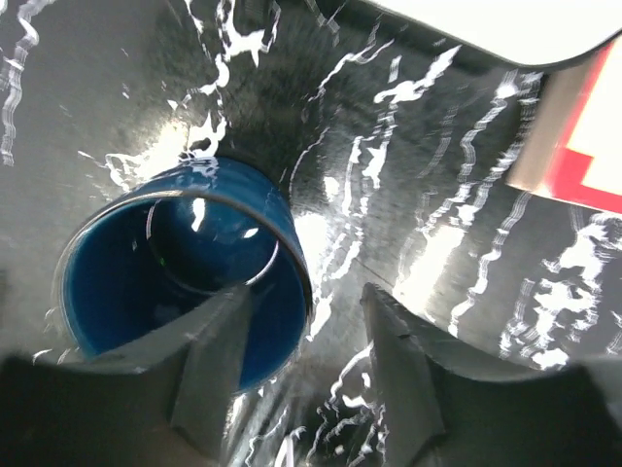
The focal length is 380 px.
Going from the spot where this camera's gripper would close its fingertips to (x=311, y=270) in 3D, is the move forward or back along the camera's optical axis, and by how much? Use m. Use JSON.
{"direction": "forward", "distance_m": 0.079}

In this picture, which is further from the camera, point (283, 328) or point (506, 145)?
point (506, 145)

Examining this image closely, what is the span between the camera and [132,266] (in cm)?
17.2

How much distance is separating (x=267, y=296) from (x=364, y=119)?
105 millimetres

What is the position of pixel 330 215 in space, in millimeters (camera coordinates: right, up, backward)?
(11, 12, -217)

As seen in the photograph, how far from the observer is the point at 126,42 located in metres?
0.174

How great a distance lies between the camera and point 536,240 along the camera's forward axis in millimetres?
239

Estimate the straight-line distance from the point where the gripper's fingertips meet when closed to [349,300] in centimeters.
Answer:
9.6

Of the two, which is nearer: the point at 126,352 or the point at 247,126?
the point at 126,352

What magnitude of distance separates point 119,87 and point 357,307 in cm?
18.0

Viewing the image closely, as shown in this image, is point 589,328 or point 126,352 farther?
point 589,328

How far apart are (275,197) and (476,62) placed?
128 mm

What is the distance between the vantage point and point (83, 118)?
18.4cm

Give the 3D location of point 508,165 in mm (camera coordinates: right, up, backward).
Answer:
(114, 41, -218)

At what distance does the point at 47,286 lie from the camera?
0.214 metres

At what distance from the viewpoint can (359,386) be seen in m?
0.267

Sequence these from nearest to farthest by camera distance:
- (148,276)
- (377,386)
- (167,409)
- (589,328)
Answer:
(167,409) → (377,386) → (148,276) → (589,328)

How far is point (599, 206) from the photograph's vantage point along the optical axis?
21.4cm

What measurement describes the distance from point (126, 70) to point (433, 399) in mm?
191

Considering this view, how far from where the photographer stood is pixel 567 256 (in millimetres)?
246

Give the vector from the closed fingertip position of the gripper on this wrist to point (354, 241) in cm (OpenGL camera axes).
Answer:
(2.7, 1.7, -7.6)

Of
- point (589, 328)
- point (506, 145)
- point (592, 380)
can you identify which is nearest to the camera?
point (592, 380)

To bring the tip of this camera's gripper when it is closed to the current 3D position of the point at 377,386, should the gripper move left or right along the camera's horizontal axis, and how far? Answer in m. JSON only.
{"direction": "right", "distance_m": 0.021}

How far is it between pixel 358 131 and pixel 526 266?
0.144 meters

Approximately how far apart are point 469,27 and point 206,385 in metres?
0.169

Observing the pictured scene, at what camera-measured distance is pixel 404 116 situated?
0.201m

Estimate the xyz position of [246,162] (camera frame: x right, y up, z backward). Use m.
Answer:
(-0.035, 0.039, -0.201)
